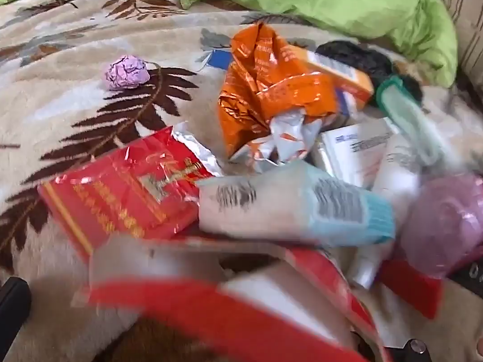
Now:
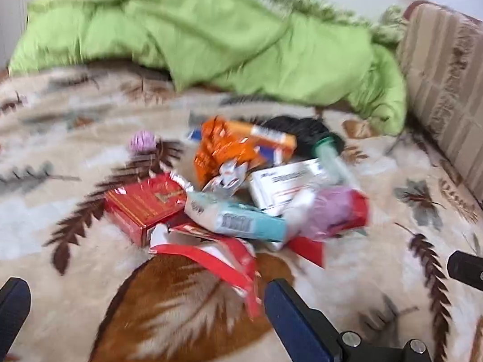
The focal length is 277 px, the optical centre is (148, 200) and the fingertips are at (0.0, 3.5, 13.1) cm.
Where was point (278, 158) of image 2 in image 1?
[351, 108]
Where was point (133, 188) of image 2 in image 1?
[101, 166]
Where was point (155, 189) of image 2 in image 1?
[142, 170]
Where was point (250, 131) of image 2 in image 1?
[307, 58]
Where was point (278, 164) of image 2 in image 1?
[355, 120]
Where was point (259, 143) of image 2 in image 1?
[333, 81]
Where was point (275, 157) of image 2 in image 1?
[348, 107]
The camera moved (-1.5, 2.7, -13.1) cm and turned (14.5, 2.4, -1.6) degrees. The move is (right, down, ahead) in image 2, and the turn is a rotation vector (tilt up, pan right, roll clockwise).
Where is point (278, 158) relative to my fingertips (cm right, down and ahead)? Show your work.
Match in image 1: (351, 108)
Lens distortion: too large to triangulate
Depth by eye ~ 29.0 cm
Right of the camera ~ 14.9 cm
Down from the camera ~ -4.8 cm
Offset = (right, down, depth) - fingertips = (14.9, -4.8, 29.0) - (0.0, 3.5, 13.1) = (14.9, -8.3, 15.9) cm
Would the fingertips close on that exact spot? no
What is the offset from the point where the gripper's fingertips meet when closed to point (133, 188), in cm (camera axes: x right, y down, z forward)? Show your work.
Match in image 1: (101, 166)
Lens distortion: small
Without the rotation = (101, 166) rotated by (-14.5, -2.4, 1.6) degrees = (89, 235)
Parallax in y = 235 - 188 = 47 px
Pixels from centre = 235 - 200 = 35 px
Depth = (focal length * move down - pixels from centre * move ahead) / parallax = (277 * 2.7 - 35 * (-13.1)) / 47 = (747.9 - (-458.5)) / 47 = 1206.4 / 47 = 25.7 cm
Right of the camera = (x - centre x) * depth / focal length = (133 - 148) * 25.7 / 277 = -1.4 cm
Down from the camera = (y - centre y) * depth / focal length = (188 - 200) * 25.7 / 277 = -1.1 cm
Offset = (right, down, depth) - fingertips = (-1.4, -1.1, 25.7) - (0.0, 3.5, 13.1) = (-1.4, -4.6, 12.6) cm
Would the fingertips close on that exact spot? no
